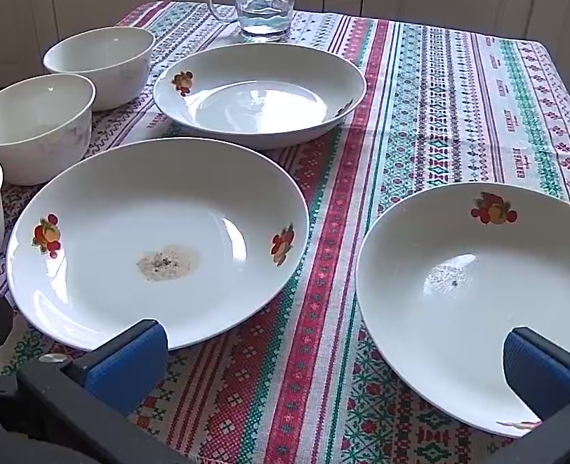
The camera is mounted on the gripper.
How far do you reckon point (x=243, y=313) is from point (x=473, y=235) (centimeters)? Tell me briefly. Around 15.7 cm, point to point.
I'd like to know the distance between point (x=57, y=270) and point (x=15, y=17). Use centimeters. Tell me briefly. About 134.1 cm, straight-line.
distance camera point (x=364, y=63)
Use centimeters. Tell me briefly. 53.6 cm.
